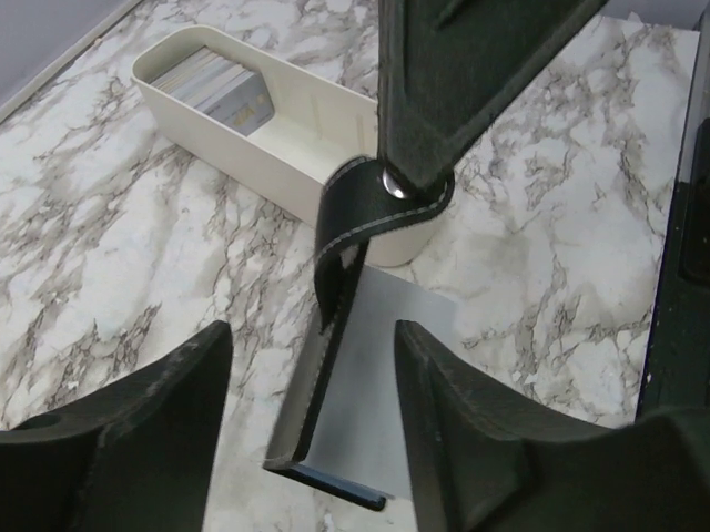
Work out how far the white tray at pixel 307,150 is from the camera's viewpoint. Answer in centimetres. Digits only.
49.6
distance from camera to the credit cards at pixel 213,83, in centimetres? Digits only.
47.8
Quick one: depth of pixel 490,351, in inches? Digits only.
14.7
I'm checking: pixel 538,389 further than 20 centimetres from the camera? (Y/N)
Y
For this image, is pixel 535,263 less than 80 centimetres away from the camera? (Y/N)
Y
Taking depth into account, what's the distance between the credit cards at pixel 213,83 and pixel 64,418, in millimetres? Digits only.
465
